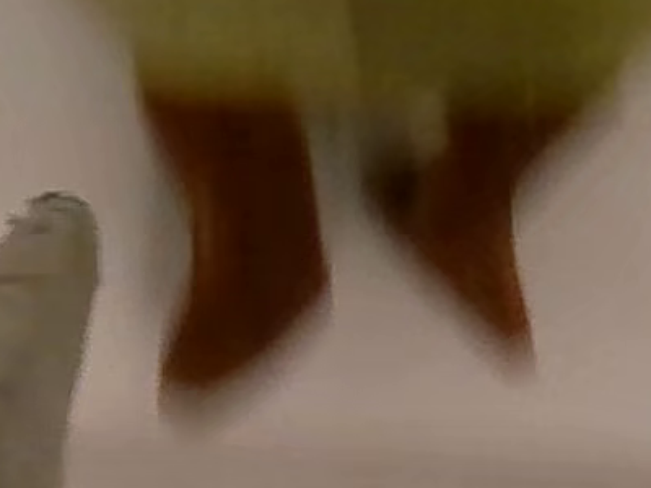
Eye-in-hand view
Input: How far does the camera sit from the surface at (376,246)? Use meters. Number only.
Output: 0.211
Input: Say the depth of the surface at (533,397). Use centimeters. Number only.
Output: 21.5
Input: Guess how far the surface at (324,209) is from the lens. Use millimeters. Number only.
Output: 209
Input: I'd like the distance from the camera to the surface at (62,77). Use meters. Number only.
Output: 0.202
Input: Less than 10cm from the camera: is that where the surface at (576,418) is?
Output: no
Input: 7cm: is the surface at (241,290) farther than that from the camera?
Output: yes
